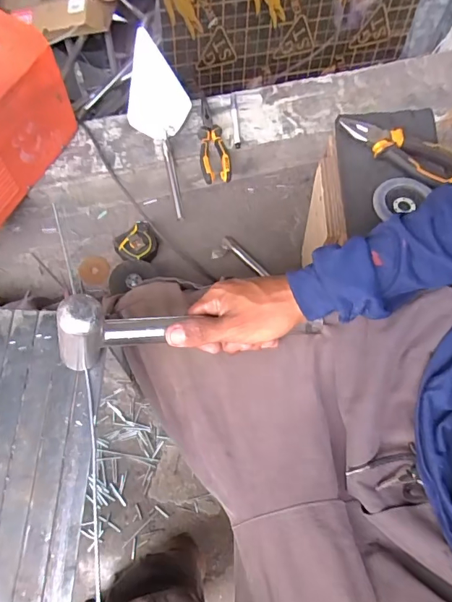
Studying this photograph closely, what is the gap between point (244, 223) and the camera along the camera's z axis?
96.0 cm

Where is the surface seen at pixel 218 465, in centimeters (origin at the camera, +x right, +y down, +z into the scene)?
(-0.8, 15.9, 39.2)

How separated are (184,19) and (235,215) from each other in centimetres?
38.6

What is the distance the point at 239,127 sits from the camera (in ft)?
3.019

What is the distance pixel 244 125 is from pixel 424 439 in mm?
751

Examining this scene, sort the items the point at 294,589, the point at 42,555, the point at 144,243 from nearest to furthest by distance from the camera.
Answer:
the point at 294,589 < the point at 42,555 < the point at 144,243

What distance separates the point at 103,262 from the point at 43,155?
22.6cm

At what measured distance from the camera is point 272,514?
0.349 metres

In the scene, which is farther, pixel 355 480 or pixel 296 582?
pixel 355 480

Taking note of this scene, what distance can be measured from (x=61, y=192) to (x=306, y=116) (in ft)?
1.723

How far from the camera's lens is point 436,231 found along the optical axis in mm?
366

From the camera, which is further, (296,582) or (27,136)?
(27,136)

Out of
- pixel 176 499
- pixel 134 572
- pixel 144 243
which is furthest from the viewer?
pixel 144 243

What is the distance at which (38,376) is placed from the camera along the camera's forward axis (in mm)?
403

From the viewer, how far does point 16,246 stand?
0.895 meters

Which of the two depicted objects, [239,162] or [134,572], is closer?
[134,572]

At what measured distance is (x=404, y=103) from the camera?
3.287 ft

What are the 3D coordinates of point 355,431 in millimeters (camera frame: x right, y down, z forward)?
(113, 117, 376)

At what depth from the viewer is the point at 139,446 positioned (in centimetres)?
74.8

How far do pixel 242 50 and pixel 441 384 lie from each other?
87.2 cm

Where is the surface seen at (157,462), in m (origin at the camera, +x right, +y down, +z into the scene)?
(-0.125, 0.293, 0.728)

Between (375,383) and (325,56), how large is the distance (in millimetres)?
899

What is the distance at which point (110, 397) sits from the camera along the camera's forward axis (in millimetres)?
774
